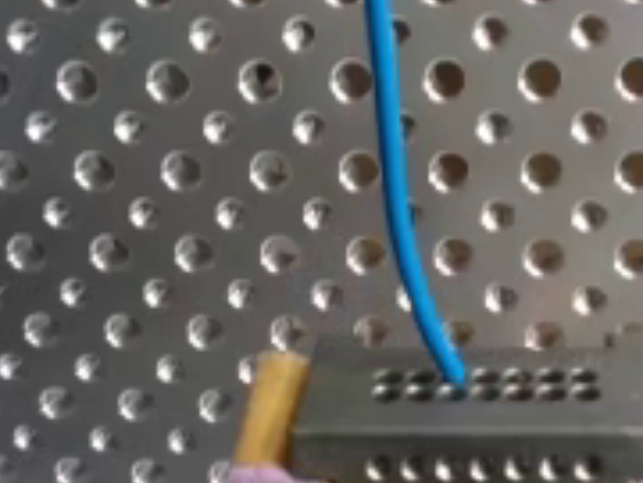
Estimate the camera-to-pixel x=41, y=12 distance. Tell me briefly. That's 239 millimeters.
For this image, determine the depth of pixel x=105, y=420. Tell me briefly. About 278 millimeters.
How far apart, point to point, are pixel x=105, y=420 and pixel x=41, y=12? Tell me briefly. 101 millimeters
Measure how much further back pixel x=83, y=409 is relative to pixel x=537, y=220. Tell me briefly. Roughly 47 millimeters.
